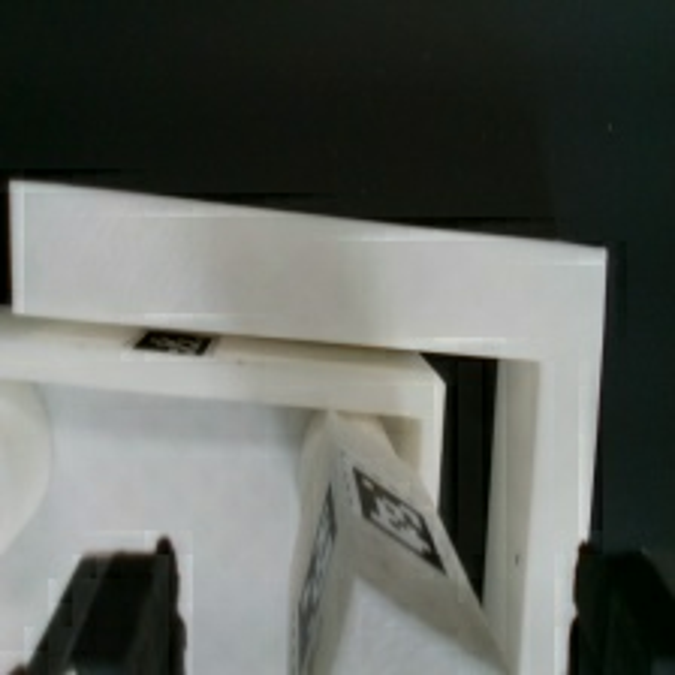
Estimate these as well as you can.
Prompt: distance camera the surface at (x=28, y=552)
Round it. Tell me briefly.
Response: It's about 0.16 m away.

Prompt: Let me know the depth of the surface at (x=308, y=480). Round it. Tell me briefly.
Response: The depth is 0.15 m.

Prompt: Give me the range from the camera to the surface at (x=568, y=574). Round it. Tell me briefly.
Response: I'd estimate 0.15 m.

